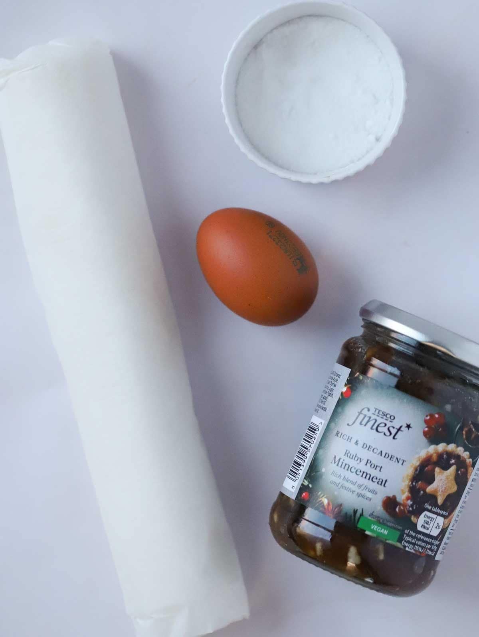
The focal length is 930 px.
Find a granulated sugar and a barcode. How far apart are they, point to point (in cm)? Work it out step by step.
Granulated sugar: at (315, 95), depth ≈ 40.1 cm
Barcode: at (303, 454), depth ≈ 36.8 cm
Gap in the image plane ≈ 15.0 cm
Depth gap = 40.1 − 36.8 = 3.3 cm
Distance = √(gap in the image plane² + depth gap²) = √(15.0² + 3.3²) = 15.4 cm
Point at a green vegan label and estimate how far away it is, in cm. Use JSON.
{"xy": [378, 529], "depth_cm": 35.3}
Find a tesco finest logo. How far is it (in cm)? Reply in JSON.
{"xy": [379, 422], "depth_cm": 35.0}
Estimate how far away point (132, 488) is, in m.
0.385
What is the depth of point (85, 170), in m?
0.381
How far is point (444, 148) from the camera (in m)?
0.417
